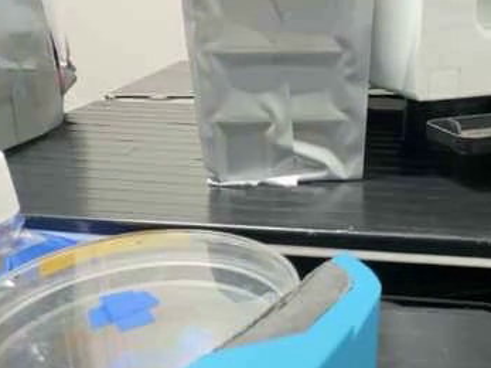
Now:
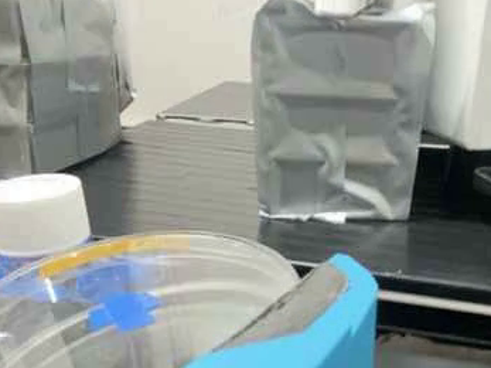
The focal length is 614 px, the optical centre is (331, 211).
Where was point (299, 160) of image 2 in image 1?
[244, 123]
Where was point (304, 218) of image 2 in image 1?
[255, 183]
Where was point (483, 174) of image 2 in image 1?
[435, 125]
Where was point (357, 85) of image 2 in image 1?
[298, 39]
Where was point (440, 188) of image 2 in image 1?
[397, 146]
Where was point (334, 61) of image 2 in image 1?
[272, 14]
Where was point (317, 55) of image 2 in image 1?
[253, 9]
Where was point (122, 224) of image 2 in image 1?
[62, 202]
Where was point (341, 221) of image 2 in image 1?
[293, 184]
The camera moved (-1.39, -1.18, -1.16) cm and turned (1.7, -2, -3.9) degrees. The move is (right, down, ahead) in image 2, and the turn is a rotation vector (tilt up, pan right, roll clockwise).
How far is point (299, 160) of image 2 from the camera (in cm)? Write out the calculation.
In image 1: (244, 123)
Lens distortion: small
Corrected for the turn = (244, 123) rotated by (-1.7, 2, 3.9) degrees = (272, 137)
Disparity in x = 272 − 299 = -27 px
Pixels from centre = 272 − 331 = -59 px
Depth = (focal length × move right − pixels from centre × move ahead) / disparity = (614 × (-1.39) − (-59) × (-1.16)) / (-27) = (-853.46 − 68.44) / (-27) = -921.9 / (-27) = 34.1 cm
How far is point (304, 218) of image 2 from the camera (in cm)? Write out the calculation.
In image 1: (255, 183)
Lens distortion: small
Corrected for the turn = (255, 183) rotated by (-1.7, 2, 3.9) degrees = (278, 197)
Disparity in x = 278 − 304 = -26 px
Pixels from centre = 278 − 331 = -53 px
Depth = (focal length × move right − pixels from centre × move ahead) / disparity = (614 × (-1.39) − (-53) × (-1.16)) / (-26) = (-853.46 − 61.48) / (-26) = -914.94 / (-26) = 35.2 cm
